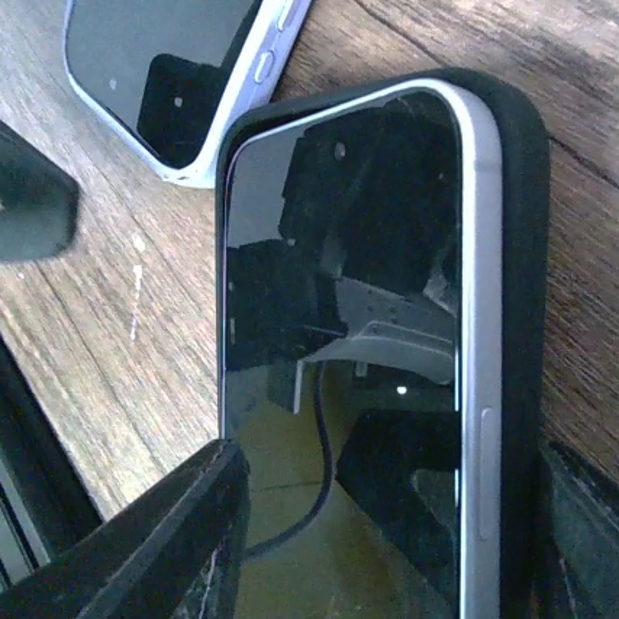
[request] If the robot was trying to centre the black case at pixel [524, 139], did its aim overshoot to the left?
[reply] yes
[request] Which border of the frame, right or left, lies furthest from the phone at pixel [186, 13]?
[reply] right
